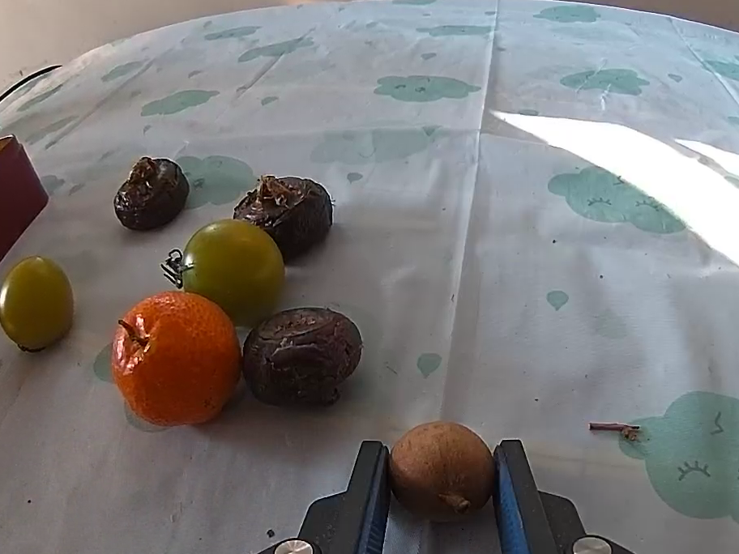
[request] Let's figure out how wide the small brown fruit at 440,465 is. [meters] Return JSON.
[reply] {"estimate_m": 0.024}
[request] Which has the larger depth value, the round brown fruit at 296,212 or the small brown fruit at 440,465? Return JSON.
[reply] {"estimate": "round brown fruit"}
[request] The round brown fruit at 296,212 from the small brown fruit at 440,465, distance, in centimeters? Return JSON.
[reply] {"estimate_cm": 10.9}
